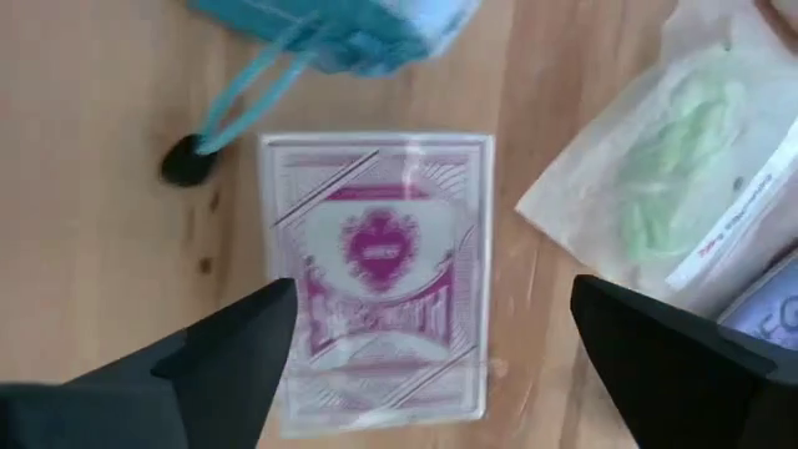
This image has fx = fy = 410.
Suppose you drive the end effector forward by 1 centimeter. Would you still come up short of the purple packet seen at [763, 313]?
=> yes
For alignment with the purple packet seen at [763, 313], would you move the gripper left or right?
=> right
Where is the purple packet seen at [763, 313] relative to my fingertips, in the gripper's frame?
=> right: 5.0 inches, down: 1.1 inches, forward: 1.3 inches
